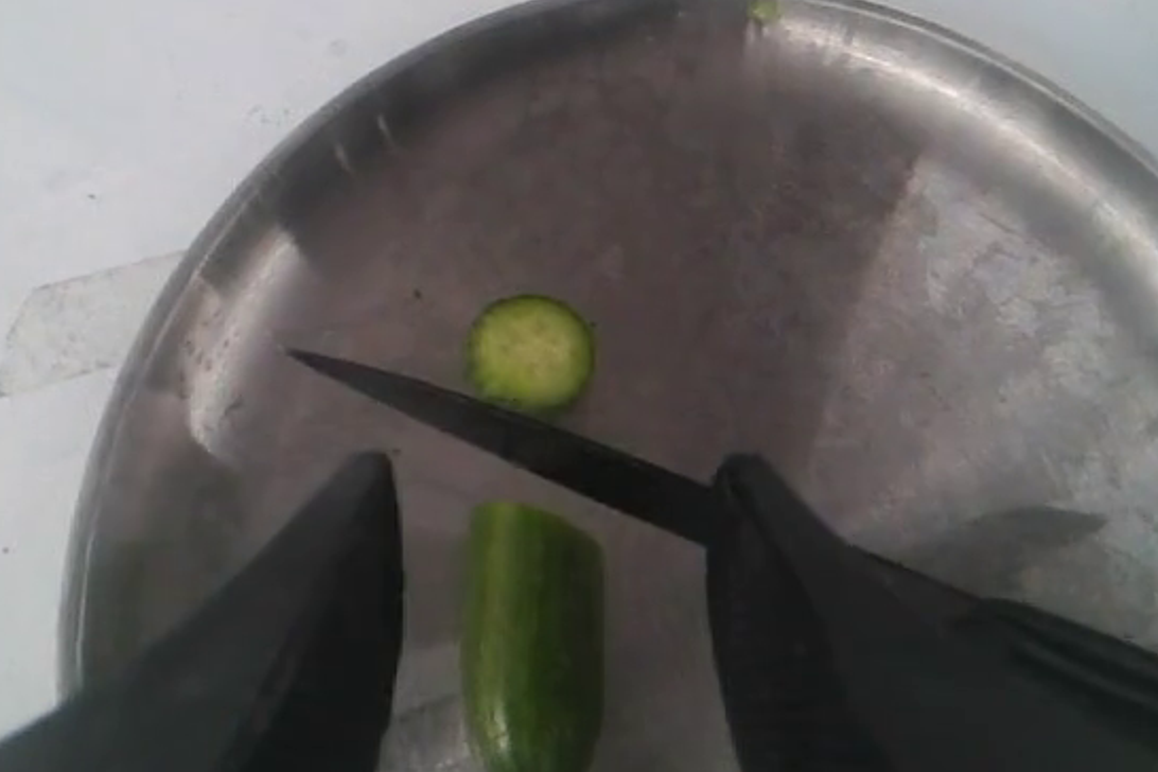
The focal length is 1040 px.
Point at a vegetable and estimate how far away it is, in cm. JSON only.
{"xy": [533, 639], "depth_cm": 17.0}
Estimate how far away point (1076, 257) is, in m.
0.242
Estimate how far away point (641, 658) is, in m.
0.194
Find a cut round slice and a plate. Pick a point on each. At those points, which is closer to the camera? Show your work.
Cut round slice: at (533, 348), depth ~ 19.9 cm
Plate: at (1014, 281), depth ~ 24.0 cm
Comparison: 19.9 < 24.0
Answer: cut round slice
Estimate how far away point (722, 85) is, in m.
0.244
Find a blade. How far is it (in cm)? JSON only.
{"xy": [505, 433], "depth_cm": 20.6}
